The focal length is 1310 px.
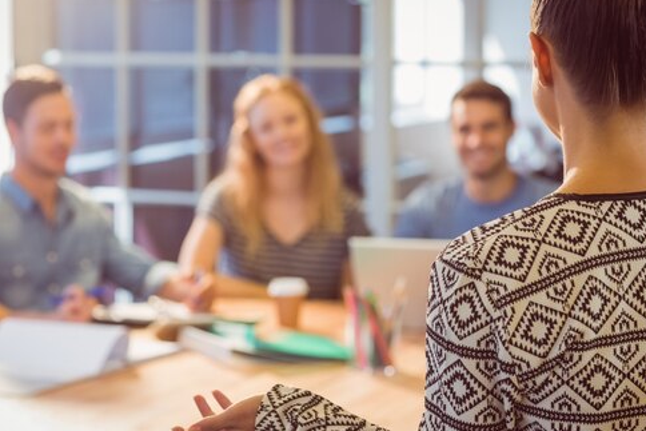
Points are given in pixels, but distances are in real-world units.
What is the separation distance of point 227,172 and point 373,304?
145cm

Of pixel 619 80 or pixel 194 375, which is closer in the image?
pixel 619 80

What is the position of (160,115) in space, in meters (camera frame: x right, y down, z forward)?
(-0.64, -0.39, 5.13)

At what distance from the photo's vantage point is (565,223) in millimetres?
1321

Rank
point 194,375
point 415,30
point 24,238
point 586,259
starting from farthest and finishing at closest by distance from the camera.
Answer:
1. point 415,30
2. point 24,238
3. point 194,375
4. point 586,259

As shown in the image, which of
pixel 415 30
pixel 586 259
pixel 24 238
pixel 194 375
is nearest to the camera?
pixel 586 259

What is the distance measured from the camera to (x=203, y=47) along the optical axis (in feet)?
16.4

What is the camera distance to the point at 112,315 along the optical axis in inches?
131

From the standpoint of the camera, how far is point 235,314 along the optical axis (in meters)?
3.51

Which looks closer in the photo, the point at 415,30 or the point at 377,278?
the point at 377,278

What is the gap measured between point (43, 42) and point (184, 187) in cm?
83

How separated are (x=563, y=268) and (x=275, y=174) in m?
2.86

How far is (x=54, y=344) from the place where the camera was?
2.86 meters

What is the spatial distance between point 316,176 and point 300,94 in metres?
0.29

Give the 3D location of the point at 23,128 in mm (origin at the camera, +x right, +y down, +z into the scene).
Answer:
(-908, -263, 3949)

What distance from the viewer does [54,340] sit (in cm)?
287

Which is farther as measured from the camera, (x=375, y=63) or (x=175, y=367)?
(x=375, y=63)

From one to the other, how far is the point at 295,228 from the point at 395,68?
90cm

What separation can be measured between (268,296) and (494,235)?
101 inches

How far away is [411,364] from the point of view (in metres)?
2.96

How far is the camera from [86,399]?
262 centimetres

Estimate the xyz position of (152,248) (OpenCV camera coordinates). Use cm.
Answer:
(-68, 13, 521)

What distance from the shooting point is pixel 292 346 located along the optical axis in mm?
3026
